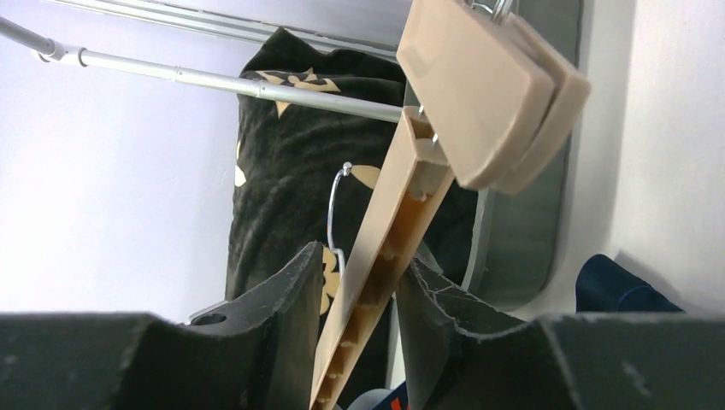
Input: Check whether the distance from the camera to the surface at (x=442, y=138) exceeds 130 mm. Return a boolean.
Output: False
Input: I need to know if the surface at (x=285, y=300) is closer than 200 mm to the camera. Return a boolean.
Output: True
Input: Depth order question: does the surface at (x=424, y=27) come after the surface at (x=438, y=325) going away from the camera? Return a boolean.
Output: True
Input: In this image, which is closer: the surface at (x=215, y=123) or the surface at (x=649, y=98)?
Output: The surface at (x=649, y=98)
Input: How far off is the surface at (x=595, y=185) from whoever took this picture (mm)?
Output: 208 mm
